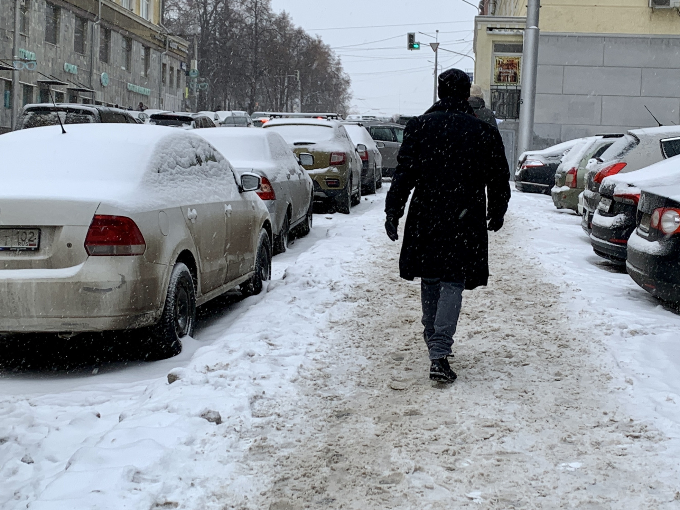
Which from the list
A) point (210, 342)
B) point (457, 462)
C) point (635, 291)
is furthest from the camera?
point (635, 291)

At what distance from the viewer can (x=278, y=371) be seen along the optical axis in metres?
5.48

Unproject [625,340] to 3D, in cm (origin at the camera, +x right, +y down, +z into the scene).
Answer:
(189, 56, 632)

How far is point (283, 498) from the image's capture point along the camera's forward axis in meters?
3.76

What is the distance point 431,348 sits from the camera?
536cm

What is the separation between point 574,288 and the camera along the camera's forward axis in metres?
8.46

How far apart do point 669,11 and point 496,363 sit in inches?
834

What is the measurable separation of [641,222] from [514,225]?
620 centimetres

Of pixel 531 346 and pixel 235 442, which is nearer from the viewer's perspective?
pixel 235 442

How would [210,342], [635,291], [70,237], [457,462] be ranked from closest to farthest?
1. [457,462]
2. [70,237]
3. [210,342]
4. [635,291]

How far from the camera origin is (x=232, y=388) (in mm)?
5034

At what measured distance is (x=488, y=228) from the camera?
17.7ft

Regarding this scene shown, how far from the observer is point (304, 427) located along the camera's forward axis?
15.2 feet

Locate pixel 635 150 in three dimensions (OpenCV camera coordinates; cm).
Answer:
(321, -114, 1033)

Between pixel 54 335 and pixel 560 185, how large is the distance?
9.68 metres

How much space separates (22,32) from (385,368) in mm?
37308

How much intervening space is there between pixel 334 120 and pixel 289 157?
8.92 meters

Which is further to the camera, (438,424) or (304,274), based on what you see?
(304,274)

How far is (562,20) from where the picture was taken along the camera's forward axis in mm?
24641

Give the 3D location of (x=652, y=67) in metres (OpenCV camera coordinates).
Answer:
(8.10, -4.86, 24.54)

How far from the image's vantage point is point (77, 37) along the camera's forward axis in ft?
149

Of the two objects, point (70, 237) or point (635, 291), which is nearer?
point (70, 237)

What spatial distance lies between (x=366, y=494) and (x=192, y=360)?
6.78 ft
